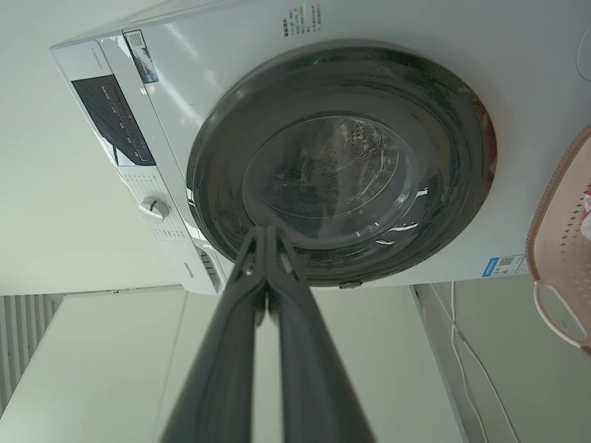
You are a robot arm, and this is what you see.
depth of the point at (92, 200) - 122.8 centimetres.
the point at (415, 391) z-depth - 121.3 centimetres.
sensor-to-point at (554, 19) distance - 38.1 centimetres.
